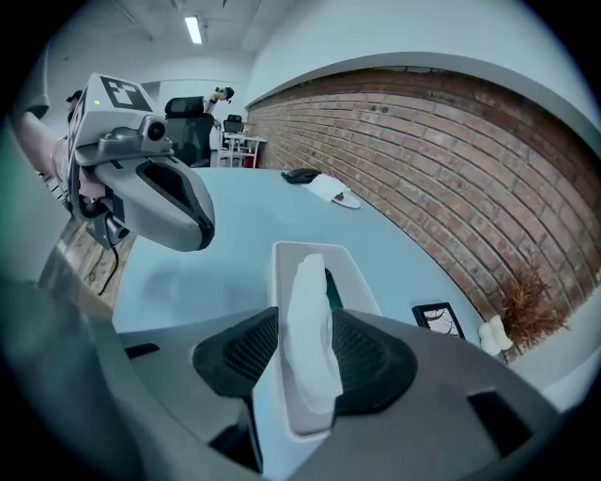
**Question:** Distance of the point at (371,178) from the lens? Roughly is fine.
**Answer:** It's roughly 61 cm from the lens.

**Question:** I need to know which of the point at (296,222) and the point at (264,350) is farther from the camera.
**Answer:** My answer is the point at (296,222).

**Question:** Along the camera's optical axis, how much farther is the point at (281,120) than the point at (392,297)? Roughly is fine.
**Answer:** Roughly 112 cm farther from the camera.

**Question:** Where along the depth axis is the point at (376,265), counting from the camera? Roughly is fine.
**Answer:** Maybe 31 cm.

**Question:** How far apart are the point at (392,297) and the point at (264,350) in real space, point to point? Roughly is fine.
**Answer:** Roughly 27 cm in a straight line.

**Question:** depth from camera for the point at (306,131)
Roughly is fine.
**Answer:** 100 cm, roughly.

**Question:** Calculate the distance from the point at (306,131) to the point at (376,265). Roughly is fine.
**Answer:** Somewhere around 117 cm.

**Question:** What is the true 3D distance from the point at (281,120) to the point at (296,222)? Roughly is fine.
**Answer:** 169 cm or so.

